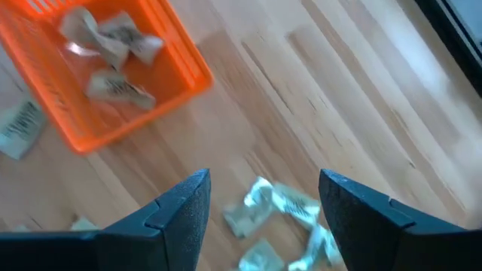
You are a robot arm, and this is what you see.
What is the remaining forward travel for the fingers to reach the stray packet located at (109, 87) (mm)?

126 mm

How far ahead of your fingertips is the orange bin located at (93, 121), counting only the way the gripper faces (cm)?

11.3 cm

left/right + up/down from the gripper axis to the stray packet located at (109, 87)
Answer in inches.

5.3 in left, 0.8 in up

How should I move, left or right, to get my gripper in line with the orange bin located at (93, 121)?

Left

